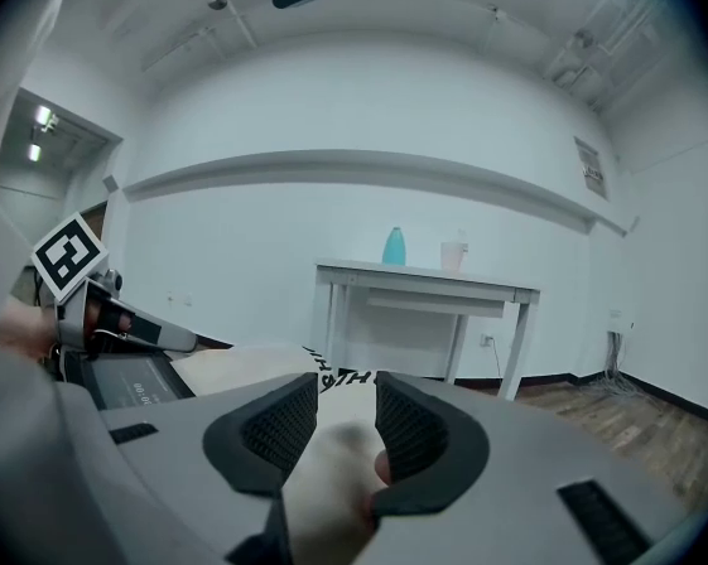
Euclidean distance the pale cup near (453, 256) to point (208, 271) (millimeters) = 1639
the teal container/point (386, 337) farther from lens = point (386, 337)
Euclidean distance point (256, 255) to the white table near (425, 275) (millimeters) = 1151
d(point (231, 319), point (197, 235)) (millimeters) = 774
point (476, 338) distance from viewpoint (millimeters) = 1118
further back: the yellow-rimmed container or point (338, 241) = Can't see any yellow-rimmed container.
